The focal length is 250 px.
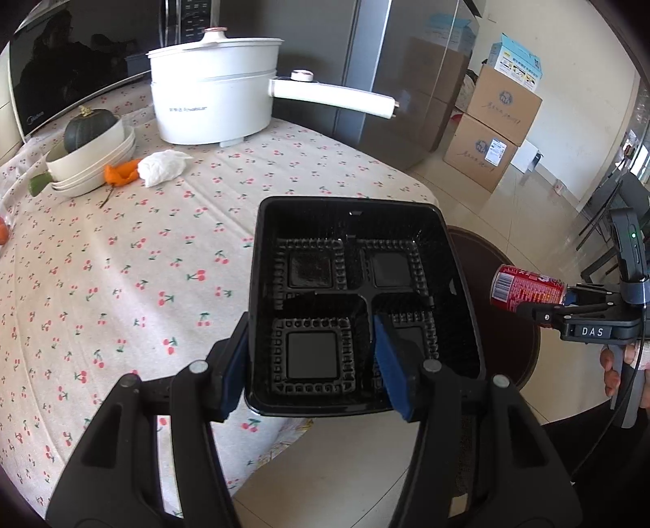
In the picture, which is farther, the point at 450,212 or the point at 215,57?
the point at 450,212

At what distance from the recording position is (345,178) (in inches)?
12.79

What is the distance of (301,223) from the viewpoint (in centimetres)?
15.0

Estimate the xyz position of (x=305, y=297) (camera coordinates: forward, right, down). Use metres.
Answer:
(0.128, -0.005, 0.021)

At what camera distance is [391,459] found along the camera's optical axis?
35.0cm

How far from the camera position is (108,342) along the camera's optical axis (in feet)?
0.491

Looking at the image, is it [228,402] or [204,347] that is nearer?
[228,402]

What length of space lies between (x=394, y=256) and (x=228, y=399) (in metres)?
0.123

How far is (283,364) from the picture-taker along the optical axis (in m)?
0.117

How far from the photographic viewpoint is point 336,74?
1.387 feet

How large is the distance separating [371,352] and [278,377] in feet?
0.155

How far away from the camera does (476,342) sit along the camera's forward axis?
3.90 inches

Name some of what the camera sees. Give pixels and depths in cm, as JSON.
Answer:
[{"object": "long handle", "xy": [335, 97], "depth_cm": 33.6}, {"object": "black four-compartment plastic tray", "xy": [362, 284], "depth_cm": 13.3}]

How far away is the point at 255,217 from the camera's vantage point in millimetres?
254

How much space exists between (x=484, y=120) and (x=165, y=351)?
1365mm

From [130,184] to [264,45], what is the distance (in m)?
0.278

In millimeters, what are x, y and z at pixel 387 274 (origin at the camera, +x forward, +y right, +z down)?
(143, 43, 11)

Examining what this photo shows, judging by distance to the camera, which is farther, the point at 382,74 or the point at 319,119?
the point at 319,119
